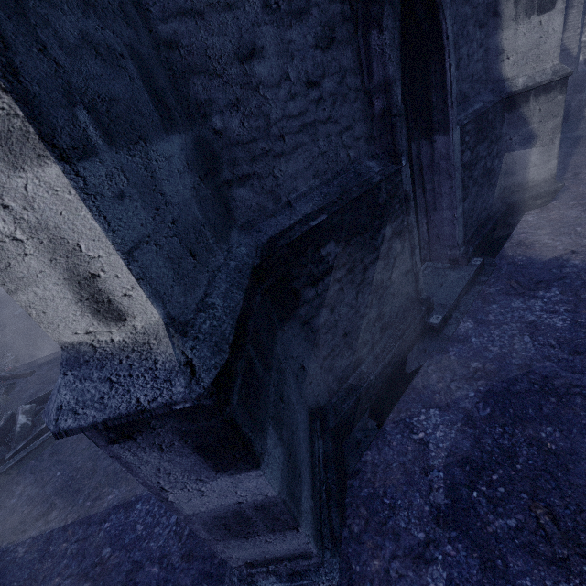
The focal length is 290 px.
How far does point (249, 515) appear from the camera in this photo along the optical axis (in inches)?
69.9

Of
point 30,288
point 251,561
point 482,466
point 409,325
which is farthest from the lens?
point 409,325

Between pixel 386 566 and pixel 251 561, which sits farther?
pixel 386 566

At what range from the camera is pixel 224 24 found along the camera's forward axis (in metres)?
2.00

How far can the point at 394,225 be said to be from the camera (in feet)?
11.4

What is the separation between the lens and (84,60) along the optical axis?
1114 mm

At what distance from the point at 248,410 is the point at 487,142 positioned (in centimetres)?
603

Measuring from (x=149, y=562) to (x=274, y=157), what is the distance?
4090 mm

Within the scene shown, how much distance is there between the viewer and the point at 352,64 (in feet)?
9.50

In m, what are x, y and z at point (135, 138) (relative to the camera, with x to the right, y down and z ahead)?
(-0.71, -0.69, 1.31)

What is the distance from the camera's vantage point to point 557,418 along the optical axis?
2871mm

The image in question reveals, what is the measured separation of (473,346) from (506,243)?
2.92 metres

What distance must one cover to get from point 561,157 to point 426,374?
8751 millimetres

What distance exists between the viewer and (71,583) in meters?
3.01

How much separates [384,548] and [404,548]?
0.16 metres

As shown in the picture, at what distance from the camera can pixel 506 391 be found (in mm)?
3248

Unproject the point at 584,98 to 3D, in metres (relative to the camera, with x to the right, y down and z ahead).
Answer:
(10.30, -6.87, 10.34)

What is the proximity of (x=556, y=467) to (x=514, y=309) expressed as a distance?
87.7 inches

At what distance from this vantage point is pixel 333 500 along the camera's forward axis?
8.24 feet

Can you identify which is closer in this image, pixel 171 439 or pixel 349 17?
pixel 171 439

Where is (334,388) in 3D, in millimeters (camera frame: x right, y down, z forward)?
(457, 1049, 3211)

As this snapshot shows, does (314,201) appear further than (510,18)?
No

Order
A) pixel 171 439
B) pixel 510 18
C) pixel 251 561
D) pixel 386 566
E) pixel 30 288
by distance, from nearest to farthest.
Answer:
pixel 30 288
pixel 171 439
pixel 251 561
pixel 386 566
pixel 510 18
